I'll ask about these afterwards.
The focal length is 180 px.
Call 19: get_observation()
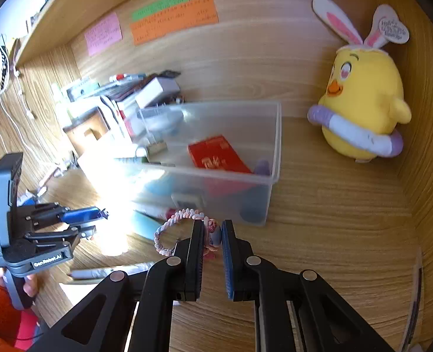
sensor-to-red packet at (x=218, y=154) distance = 9 inches
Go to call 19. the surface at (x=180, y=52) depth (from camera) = 13 inches
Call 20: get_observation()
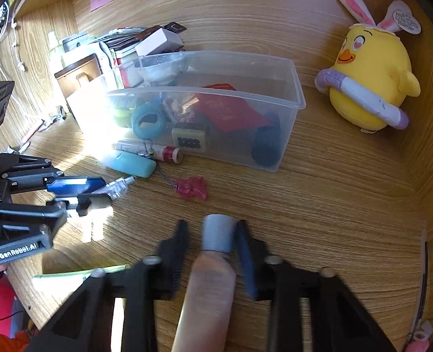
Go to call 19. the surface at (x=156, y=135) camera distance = 14 inches
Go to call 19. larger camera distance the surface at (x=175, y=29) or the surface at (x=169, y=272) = the surface at (x=175, y=29)
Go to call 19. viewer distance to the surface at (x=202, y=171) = 6 inches
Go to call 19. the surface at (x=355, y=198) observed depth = 7 inches
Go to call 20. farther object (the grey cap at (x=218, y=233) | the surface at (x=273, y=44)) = the surface at (x=273, y=44)
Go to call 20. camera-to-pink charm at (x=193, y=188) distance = 6 inches
